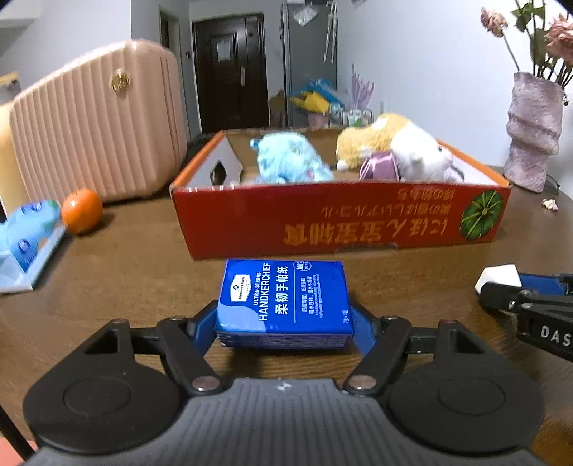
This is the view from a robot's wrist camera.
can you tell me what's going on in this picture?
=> a black gripper is positioned around a dark blue packet on a brown table, with a red box of soft, colorful items behind it.
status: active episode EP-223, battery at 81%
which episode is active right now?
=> episode EP-223
Given the spot at (81,185) and the spot at pixel (290,161), return the one closer to the camera.
=> The spot at pixel (290,161).
From where this photo was taken, how far away is the brown wooden table at pixel (136,258)?
=> 0.241 m.
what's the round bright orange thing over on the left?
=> it's a small orange ball-shaped object that looks like a piece of fruit.
Find the distance between the blue plastic-wrapped handkerchief pack at pixel (285,301) and the camera.
=> 0.136 m.
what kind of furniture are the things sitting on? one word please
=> table
